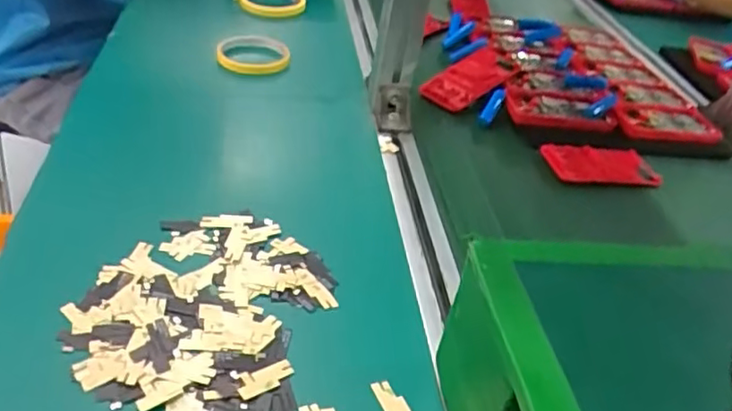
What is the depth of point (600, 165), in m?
0.655
